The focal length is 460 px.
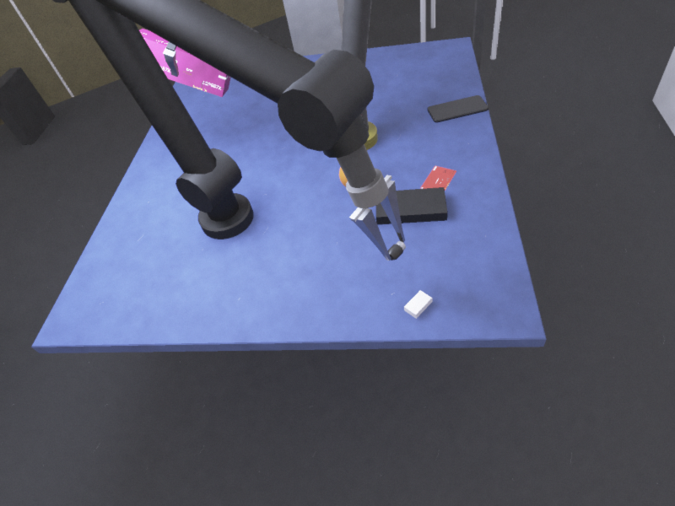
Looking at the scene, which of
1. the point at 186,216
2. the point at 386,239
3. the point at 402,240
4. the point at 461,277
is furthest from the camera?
the point at 186,216

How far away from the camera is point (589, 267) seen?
5.196 ft

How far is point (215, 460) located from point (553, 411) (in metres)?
0.976

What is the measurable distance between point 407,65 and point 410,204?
634mm

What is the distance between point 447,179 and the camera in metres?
1.066

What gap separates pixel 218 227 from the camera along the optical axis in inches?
40.37

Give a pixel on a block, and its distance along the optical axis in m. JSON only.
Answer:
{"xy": [418, 304], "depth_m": 0.846}

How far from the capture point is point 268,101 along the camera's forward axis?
140.2cm

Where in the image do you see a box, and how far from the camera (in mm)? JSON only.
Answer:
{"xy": [417, 206], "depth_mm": 991}

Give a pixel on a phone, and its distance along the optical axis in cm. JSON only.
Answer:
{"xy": [457, 109], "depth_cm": 122.2}

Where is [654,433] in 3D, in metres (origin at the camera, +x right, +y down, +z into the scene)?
(0.837, 0.478, 1.225)

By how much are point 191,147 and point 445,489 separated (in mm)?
1048

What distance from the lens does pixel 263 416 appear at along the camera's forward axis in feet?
4.642

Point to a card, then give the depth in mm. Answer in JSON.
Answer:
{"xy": [439, 178], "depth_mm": 1072}

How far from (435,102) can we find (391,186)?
62.3cm

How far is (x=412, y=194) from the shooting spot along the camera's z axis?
3.333 ft

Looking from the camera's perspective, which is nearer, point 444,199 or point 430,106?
point 444,199

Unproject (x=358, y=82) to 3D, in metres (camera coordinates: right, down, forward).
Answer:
(0.027, -0.227, 0.615)

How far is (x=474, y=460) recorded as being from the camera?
124.7 cm

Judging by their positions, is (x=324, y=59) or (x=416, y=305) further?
(x=416, y=305)

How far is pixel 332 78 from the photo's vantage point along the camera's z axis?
596mm
